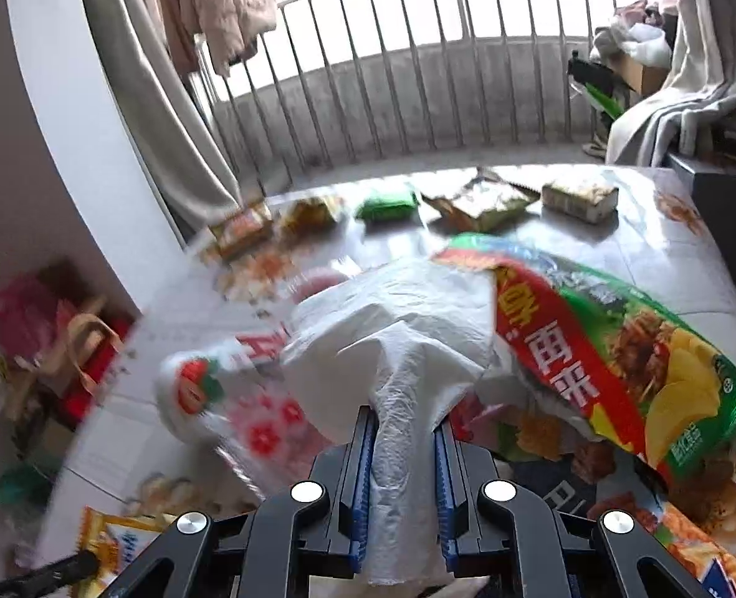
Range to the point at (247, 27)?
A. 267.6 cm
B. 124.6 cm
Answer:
B
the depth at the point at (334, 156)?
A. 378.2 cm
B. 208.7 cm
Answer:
B
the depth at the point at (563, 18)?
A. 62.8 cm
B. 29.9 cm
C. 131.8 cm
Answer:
C
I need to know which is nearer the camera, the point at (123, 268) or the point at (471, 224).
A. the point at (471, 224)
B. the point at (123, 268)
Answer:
A
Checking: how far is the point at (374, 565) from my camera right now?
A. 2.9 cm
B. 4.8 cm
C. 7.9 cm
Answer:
C
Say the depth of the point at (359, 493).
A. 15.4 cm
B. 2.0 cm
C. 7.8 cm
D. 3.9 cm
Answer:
C
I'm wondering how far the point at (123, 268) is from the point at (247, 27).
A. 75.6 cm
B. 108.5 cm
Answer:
B
